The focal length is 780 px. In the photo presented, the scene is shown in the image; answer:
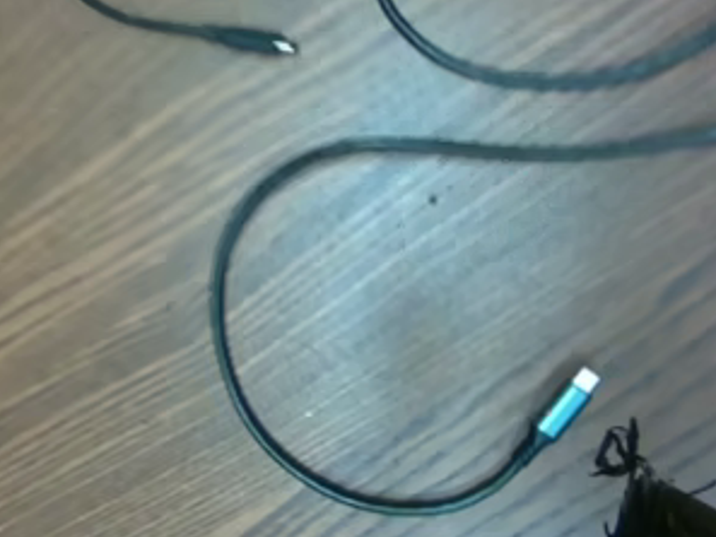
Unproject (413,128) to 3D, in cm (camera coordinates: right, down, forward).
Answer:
(2.1, -5.5, 31.1)

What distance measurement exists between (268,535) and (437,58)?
0.665ft

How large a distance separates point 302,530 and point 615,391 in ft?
0.432

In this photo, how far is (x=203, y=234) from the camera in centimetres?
32.6

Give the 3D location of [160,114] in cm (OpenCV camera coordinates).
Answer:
(-8.6, -6.7, 32.8)

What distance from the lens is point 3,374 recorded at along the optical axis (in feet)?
1.123

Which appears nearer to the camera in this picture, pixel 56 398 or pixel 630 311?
pixel 630 311

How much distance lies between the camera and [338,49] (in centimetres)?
31.5

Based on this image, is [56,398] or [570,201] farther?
[56,398]

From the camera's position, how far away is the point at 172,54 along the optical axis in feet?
1.071

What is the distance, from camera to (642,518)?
0.098 meters

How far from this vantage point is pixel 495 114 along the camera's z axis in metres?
0.306

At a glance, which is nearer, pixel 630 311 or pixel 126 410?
pixel 630 311

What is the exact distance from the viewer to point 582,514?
304mm

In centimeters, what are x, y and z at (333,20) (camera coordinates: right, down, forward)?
(-1.0, -10.1, 31.5)

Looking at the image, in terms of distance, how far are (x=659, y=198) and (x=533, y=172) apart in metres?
0.044

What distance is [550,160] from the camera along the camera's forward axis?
302 mm

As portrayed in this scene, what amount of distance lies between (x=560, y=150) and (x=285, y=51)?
0.373ft

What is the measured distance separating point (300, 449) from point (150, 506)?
0.237 feet

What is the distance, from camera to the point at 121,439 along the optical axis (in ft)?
1.093
